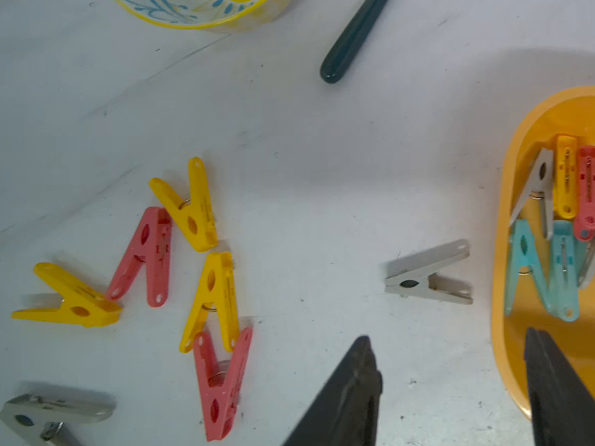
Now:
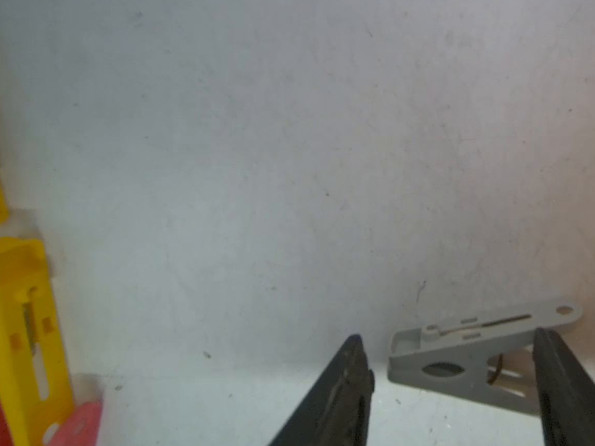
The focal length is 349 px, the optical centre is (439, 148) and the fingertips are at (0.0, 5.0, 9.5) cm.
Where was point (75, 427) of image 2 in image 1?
[244, 337]
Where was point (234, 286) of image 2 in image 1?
[314, 263]
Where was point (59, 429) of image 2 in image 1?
[238, 337]
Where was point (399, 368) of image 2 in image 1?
[389, 286]
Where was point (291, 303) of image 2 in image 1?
[340, 267]
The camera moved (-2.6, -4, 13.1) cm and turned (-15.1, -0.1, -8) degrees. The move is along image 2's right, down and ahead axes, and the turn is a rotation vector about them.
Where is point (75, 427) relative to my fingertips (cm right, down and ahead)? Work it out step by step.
Same point in image 1: (244, 337)
Lens distortion: small
Without the rotation = (244, 337) rotated by (15.1, 0.1, 8) degrees = (246, 206)
Disparity in y = 206 - 427 = -221 px
Pixels from centre = 206 - 148 = 58 px
Depth = (focal length · move down - pixels from centre · move ahead) / disparity = (349 · (-4) - 58 · 13.1) / (-221) = (-1396 - 759.8) / (-221) = -2155.8 / (-221) = 9.8 cm
Right of the camera ≈ -10.3 cm
Down from the camera ≈ 7.3 cm
Offset = (right, down, depth) - fingertips = (-10.3, 7.3, 9.8) - (0.0, 5.0, 9.5) = (-10.3, 2.3, 0.3) cm
Between the fingers? no
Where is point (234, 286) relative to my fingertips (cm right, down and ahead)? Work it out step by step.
Same point in image 1: (314, 263)
Lens distortion: small
Without the rotation = (314, 263) rotated by (15.1, 0.1, 8) degrees = (312, 150)
Disparity in y = 150 - 286 = -136 px
Pixels from centre = 150 - 148 = 2 px
Depth = (focal length · move down - pixels from centre · move ahead) / disparity = (349 · (-4) - 2 · 13.1) / (-136) = (-1396 - 26.2) / (-136) = -1422.2 / (-136) = 10.5 cm
Right of the camera ≈ -6.2 cm
Down from the camera ≈ 3.9 cm
Offset = (right, down, depth) - fingertips = (-6.2, 3.9, 10.5) - (0.0, 5.0, 9.5) = (-6.2, -1.1, 1.0) cm
Between the fingers? no
